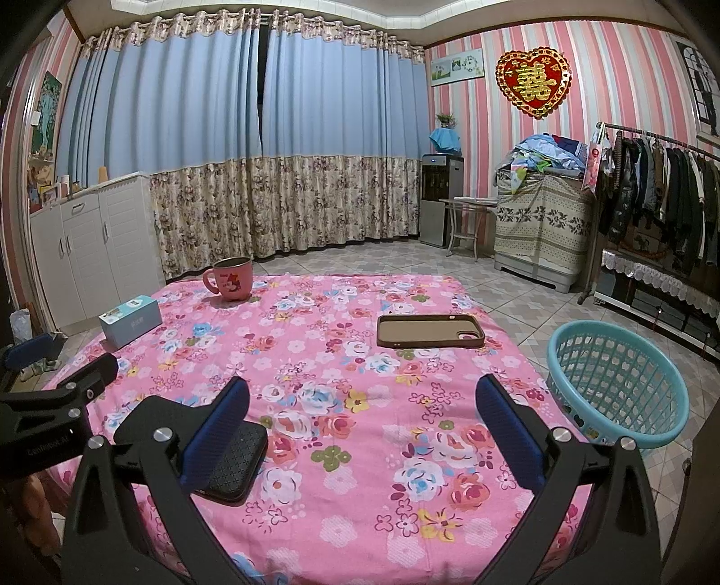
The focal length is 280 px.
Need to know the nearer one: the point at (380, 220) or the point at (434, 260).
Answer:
point at (434, 260)
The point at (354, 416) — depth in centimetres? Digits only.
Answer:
24
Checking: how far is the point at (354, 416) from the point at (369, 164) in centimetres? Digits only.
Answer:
288
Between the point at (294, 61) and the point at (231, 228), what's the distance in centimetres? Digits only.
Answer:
174
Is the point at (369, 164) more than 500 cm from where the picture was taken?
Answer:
nope
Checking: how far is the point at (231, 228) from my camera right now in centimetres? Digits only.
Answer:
220
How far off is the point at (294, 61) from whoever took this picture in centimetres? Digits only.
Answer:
187
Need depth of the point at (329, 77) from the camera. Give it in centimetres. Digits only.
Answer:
212
